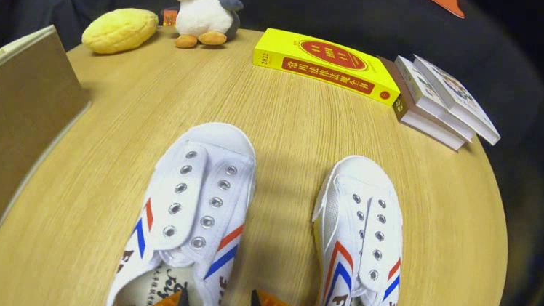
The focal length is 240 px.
* **the surface at (76, 94) distance from the surface at (308, 132):** 0.326 m
* **depth to the surface at (350, 219):** 0.175 m
* **the surface at (195, 153) depth value:** 0.173 m
* **the surface at (130, 224) depth value:** 0.187 m
* **farther target (the surface at (310, 141), the surface at (89, 249)):** the surface at (310, 141)
* **the surface at (76, 94) range from camera:** 0.251 m
* **camera depth of the surface at (308, 132):** 0.302 m
